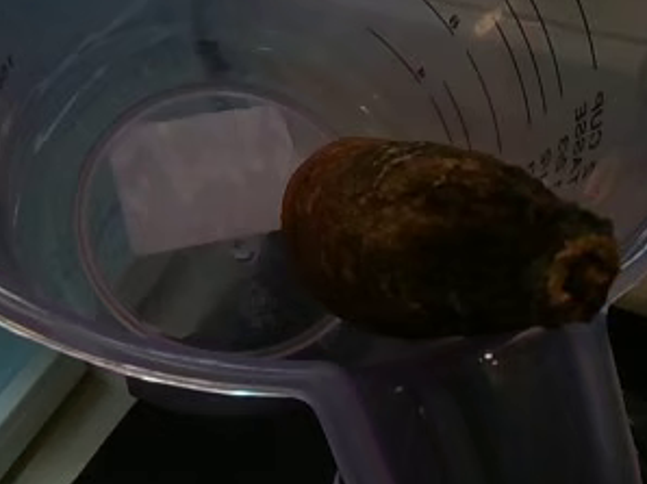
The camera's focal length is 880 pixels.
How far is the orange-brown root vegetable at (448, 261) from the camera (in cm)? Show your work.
Physical size ≈ 1.6 cm
Endpoints: (443, 338), (457, 148)
Apparent size = sqrt((457 - 443)^2 + (338 - 148)^2) = 191 px
Depth = focal length * physical size / apparent size = 880 * 1.6 / 191 = 7.4 cm
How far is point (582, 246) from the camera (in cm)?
6.3
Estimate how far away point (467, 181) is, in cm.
6.8
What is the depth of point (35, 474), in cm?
80.2
